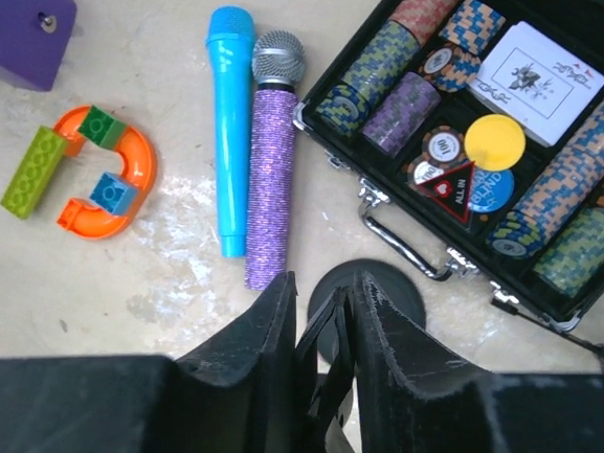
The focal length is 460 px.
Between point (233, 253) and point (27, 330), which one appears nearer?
point (233, 253)

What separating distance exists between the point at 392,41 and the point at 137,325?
372 mm

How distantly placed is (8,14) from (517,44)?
0.474 metres

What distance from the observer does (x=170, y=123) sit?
48.0cm

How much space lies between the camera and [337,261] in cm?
43.6

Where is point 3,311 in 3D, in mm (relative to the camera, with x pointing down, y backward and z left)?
(93, -517, 328)

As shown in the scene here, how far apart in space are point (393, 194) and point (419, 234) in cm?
5.5

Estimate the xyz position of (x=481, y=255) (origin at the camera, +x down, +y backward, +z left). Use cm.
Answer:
(2.4, -36.8, -14.9)

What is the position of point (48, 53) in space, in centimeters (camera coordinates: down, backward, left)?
(-18.4, -49.6, 26.9)

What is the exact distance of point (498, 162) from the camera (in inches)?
15.03

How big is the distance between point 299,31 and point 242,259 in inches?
9.23

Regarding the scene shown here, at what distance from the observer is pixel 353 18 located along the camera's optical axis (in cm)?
44.2

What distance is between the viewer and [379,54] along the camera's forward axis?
387 millimetres

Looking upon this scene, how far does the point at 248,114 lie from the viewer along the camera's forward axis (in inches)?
17.08

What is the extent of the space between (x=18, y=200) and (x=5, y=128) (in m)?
0.095

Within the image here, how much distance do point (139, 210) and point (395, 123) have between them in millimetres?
277

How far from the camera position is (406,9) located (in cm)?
38.5

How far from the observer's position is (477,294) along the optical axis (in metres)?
0.405

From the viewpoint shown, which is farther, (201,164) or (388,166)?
(201,164)

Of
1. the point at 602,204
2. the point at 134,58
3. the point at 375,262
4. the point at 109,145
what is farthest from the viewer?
the point at 134,58

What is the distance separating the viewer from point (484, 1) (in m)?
0.389

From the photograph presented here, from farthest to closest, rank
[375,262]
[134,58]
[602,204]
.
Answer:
[134,58] > [375,262] > [602,204]

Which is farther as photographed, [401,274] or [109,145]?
[109,145]
